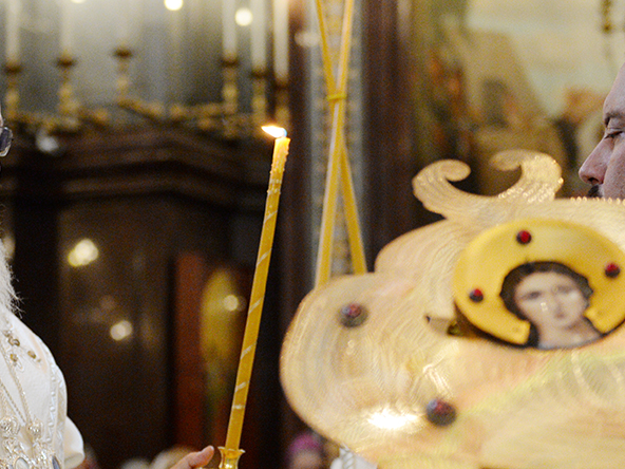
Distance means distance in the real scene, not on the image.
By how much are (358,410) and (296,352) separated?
0.11m

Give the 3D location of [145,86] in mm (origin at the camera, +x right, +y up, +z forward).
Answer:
(-1152, 1020, 7870)

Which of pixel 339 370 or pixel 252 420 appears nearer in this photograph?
pixel 339 370

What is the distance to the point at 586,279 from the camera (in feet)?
4.58

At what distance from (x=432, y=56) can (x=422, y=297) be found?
584 centimetres

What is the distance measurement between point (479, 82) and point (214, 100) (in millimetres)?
2023

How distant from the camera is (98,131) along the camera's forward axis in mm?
7676

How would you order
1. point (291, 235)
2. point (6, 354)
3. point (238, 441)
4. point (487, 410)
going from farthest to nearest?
point (291, 235) > point (6, 354) > point (238, 441) > point (487, 410)

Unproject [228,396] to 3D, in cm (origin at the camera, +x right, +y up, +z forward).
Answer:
(-58, -113, 792)

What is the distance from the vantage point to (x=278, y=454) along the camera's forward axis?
7.37 m

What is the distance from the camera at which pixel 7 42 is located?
7883 mm

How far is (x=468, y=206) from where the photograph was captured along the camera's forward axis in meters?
1.50

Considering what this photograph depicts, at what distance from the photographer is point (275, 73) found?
25.7 feet

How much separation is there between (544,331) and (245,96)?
7.20 m

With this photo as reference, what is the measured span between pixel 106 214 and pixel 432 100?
2.32 meters

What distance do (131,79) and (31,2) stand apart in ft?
3.61

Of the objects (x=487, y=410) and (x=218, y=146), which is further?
(x=218, y=146)

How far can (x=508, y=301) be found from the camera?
4.61 feet

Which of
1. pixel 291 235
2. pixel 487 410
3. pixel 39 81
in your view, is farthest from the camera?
pixel 39 81

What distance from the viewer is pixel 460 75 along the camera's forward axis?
23.5 ft

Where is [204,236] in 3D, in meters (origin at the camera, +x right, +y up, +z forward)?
(-0.75, -0.01, 7.96)

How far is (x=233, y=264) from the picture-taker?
313 inches
